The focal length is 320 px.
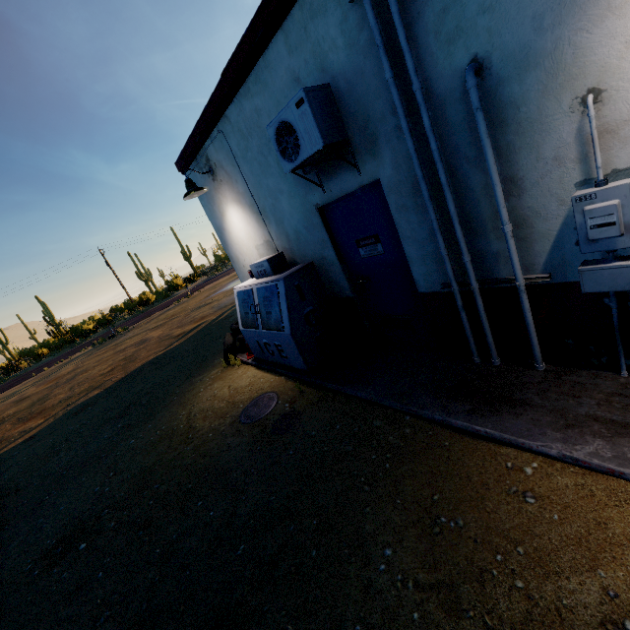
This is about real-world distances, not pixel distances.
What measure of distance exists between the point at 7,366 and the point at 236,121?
63.1 meters

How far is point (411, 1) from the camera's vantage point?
2389mm

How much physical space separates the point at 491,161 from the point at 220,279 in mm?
30641

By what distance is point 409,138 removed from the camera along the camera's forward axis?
2.79 meters

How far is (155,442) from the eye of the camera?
218 inches

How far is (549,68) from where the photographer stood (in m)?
2.04

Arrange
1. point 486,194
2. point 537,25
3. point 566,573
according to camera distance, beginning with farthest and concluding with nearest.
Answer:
point 486,194
point 537,25
point 566,573

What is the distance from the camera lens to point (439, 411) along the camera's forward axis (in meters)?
3.02

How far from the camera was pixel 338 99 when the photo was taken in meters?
3.25

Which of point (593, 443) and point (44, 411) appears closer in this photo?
point (593, 443)

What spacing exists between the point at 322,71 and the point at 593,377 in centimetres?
381

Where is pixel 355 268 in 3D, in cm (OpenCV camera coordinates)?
(57, -66, 443)

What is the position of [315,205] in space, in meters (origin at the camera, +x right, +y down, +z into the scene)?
(0.01, -1.49, 4.29)

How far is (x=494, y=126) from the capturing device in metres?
2.40

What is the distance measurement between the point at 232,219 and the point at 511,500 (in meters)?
5.93

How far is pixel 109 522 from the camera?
4.06m

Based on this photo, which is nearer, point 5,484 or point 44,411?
point 5,484

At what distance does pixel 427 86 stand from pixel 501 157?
848 mm

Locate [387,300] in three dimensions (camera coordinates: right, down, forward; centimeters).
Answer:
(99, -19, 429)

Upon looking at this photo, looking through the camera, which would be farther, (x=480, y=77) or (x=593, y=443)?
(x=480, y=77)

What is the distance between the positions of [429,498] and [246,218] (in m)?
5.12

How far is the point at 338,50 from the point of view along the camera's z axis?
2992 mm

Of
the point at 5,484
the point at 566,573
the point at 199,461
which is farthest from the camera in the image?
the point at 5,484
